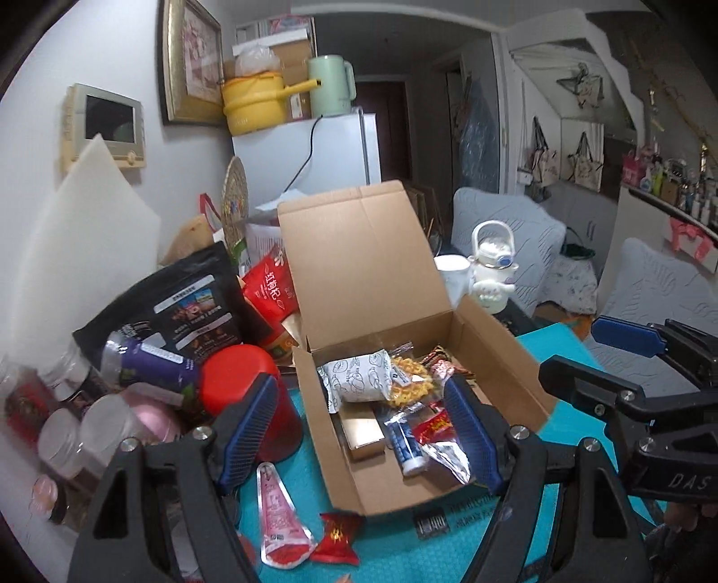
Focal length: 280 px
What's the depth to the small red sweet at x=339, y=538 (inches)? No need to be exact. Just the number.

8

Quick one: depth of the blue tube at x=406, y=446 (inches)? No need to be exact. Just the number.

12

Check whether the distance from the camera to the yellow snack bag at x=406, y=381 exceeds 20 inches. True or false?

false

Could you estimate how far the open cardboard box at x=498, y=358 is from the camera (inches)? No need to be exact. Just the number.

13

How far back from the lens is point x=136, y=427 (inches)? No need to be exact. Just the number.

6

